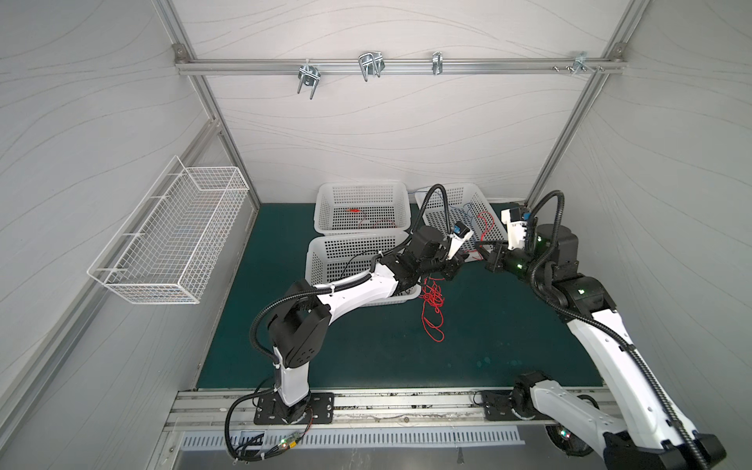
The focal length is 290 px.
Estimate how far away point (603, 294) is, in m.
0.48
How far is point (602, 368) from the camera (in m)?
0.45
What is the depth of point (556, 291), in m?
0.50
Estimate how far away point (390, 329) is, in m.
0.91
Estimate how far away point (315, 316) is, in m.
0.46
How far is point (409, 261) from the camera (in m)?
0.66
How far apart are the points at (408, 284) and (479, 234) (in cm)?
60.2
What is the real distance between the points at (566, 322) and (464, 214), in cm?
74.4
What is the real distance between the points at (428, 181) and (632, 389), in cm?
90.2
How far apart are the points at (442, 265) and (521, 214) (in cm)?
21.6
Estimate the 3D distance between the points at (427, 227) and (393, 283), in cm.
16.0
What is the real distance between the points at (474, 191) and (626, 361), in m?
0.82
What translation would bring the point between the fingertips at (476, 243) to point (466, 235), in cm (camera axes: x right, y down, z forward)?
-3.0, -1.8, -1.4
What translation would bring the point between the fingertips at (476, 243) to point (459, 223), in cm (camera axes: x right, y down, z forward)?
-4.9, -4.8, -2.1
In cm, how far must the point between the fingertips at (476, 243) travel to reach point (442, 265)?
10.2
